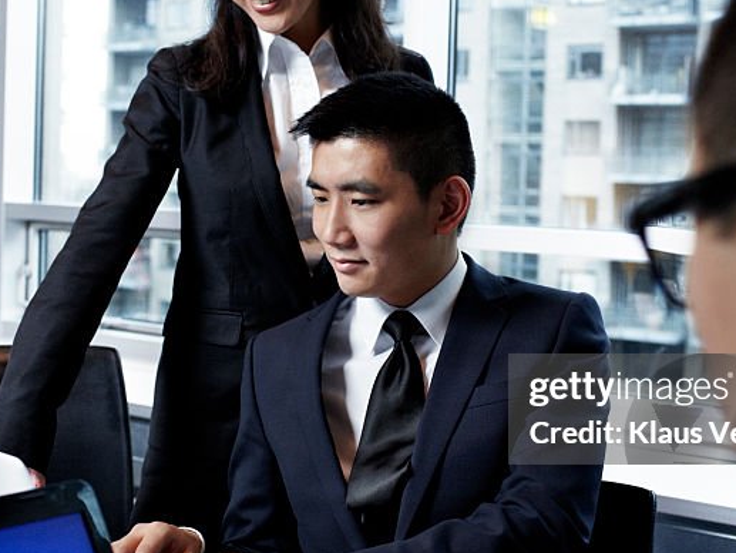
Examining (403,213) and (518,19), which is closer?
(403,213)

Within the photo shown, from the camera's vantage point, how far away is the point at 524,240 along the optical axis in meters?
2.91

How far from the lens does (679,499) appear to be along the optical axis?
2.35 meters

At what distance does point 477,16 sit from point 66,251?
1.37 metres

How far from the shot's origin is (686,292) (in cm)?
60

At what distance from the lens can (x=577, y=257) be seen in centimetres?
286

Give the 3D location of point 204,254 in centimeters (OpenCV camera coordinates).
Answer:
(-27, -4, 210)

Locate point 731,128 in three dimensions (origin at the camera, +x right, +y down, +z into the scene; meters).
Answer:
(0.16, -0.07, 0.56)

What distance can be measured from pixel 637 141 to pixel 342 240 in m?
1.20

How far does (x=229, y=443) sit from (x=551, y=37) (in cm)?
130

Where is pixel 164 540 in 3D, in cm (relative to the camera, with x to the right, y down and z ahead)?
(-24, 32, 152)

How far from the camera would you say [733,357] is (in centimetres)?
60

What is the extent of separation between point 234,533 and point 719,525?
0.98 m

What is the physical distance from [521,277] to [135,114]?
1.18 m

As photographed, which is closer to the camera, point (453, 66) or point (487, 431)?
point (487, 431)

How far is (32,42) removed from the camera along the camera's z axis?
4009mm

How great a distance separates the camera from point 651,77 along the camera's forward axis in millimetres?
2738

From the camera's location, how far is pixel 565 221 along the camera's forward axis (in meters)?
2.89

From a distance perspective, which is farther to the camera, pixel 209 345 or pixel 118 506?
pixel 118 506

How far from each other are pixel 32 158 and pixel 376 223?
254cm

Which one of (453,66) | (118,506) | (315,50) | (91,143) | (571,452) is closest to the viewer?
(571,452)

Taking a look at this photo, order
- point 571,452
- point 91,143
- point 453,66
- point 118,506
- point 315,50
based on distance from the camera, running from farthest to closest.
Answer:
point 91,143 → point 453,66 → point 118,506 → point 315,50 → point 571,452

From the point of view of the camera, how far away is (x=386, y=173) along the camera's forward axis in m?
1.78
